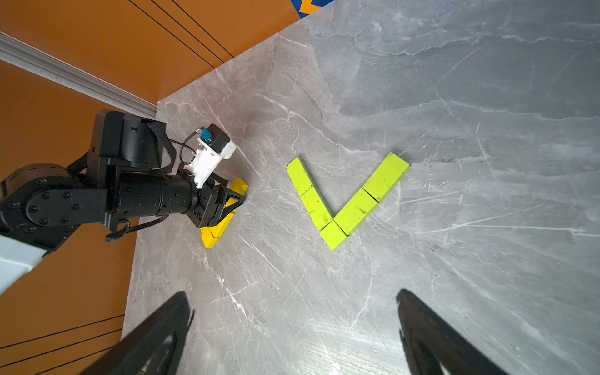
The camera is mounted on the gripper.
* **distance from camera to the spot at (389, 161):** 28.8 cm.
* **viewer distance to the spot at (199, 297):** 45.5 cm.
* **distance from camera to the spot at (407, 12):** 33.2 cm.
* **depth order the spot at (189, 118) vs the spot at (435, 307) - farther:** The spot at (189, 118).
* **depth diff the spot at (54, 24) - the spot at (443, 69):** 17.9 cm.
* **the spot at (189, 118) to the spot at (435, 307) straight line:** 67.9 cm.
